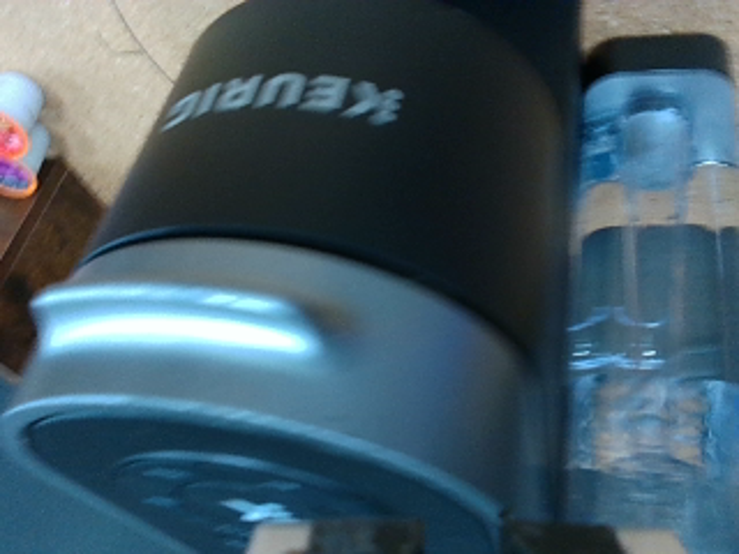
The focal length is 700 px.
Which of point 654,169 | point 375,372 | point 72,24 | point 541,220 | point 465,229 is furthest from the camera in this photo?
point 72,24

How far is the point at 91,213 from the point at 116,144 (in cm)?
8.9

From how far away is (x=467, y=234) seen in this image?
5.89 inches

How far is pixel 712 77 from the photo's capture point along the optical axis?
0.373m

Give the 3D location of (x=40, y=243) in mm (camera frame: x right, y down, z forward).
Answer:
(-273, -26, 570)

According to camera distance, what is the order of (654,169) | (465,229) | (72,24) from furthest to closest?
(72,24) → (654,169) → (465,229)

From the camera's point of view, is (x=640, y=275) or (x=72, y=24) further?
(x=72, y=24)

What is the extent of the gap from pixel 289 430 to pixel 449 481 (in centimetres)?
3.3

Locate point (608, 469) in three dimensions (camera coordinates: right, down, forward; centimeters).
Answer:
(8.8, 7.6, 27.7)

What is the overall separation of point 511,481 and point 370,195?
0.217ft

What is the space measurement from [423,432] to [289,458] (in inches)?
1.01

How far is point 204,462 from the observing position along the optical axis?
143 mm

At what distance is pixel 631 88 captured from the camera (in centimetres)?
38.4

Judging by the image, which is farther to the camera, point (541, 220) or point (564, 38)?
point (564, 38)

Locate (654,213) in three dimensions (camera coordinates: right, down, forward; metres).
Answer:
(0.136, -0.031, 0.353)

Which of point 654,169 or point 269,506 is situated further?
point 654,169

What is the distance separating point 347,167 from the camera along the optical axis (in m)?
0.144

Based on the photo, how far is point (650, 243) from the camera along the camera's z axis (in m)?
0.340

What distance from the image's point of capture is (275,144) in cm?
14.8

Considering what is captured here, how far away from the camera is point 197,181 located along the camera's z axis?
14.8cm

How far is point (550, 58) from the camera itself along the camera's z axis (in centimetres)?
30.6

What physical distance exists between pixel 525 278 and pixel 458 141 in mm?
34

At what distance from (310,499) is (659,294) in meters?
0.224
